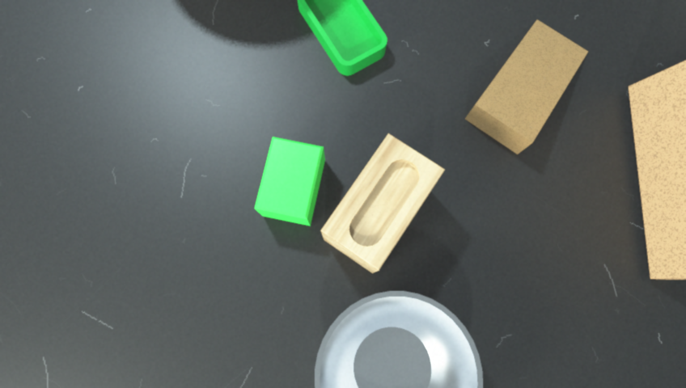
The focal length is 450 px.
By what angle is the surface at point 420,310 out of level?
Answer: 61°
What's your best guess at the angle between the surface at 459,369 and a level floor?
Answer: 59°
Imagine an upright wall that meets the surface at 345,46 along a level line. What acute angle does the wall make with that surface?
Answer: 90°
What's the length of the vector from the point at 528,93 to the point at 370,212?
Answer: 14 cm
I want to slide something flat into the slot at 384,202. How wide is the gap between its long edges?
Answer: 2 cm
